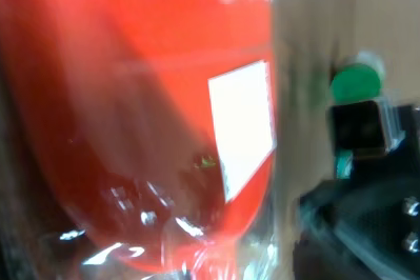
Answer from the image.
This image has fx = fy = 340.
> Left or right of the gripper: the red scoop at <126, 95>?
left
> How far is it, along the gripper's heading, from the fingertips to the red scoop at <126, 95> in cm? Leave out the unit.
5.8
